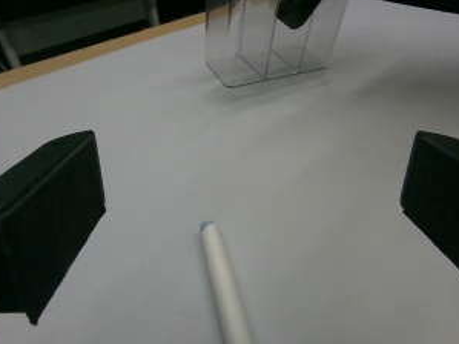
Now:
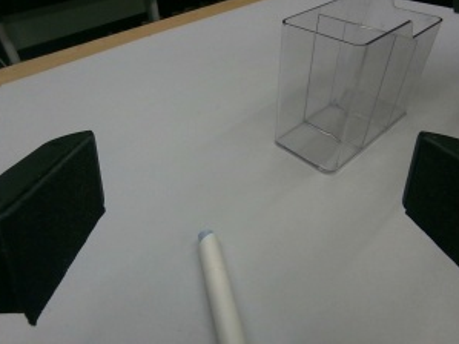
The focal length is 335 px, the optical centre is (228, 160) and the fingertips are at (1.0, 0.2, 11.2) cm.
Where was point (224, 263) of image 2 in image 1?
[225, 252]
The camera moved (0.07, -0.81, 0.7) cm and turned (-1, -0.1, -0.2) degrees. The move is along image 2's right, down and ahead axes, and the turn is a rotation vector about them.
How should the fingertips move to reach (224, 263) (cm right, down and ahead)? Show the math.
Match in image 1: (225, 252)
Lens distortion: small
Corrected for the turn = (225, 252) rotated by (1, 0.1, 0.2) degrees = (225, 246)
Disparity in y = 246 - 263 = -17 px
Pixels from centre = 246 - 160 = 86 px
Depth = (focal length * move down - pixels from centre * move ahead) / disparity = (335 * (-0.81) - 86 * 0.7) / (-17) = (-271.35 - 60.2) / (-17) = -331.55 / (-17) = 19.5 cm
Right of the camera = (x - centre x) * depth / focal length = (224 - 228) * 19.5 / 335 = -0.2 cm
Down from the camera = (y - centre y) * depth / focal length = (263 - 160) * 19.5 / 335 = 6.0 cm
Offset = (right, down, depth) - fingertips = (-0.2, 6.0, 19.5) - (1.0, 0.2, 11.2) = (-1.2, 5.8, 8.3) cm
Would the fingertips close on that exact spot? no
